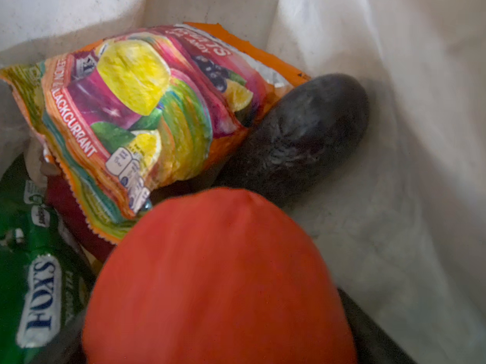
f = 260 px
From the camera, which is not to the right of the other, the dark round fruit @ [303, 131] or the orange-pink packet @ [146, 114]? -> the orange-pink packet
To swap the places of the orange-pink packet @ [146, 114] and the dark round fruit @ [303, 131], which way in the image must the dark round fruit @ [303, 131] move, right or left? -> left
